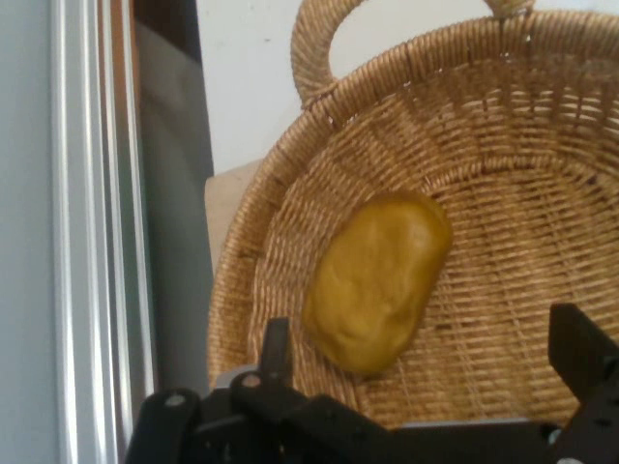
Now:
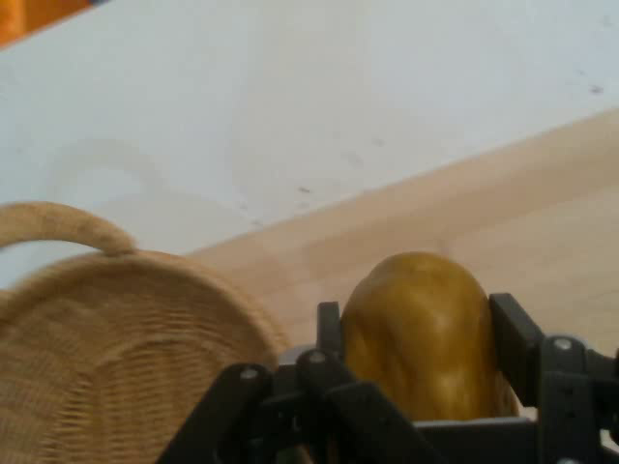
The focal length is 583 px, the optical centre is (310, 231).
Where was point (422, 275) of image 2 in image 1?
out of view
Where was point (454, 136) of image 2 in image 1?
out of view
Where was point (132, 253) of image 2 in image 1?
[529, 12]
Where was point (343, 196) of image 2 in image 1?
out of view
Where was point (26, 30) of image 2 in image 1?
out of view
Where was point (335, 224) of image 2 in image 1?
out of view
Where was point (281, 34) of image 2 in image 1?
out of view
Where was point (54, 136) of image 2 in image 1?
out of view
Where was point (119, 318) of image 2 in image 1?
[449, 135]
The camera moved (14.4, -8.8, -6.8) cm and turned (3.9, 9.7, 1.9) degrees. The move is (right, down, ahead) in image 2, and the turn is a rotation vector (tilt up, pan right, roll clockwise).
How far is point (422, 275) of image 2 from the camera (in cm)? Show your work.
Match in image 1: out of view, so can't triangulate
Estimated depth ~ 17.8 cm
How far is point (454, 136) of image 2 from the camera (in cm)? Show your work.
Match in image 1: out of view, so can't triangulate
Estimated depth ~ 37.0 cm
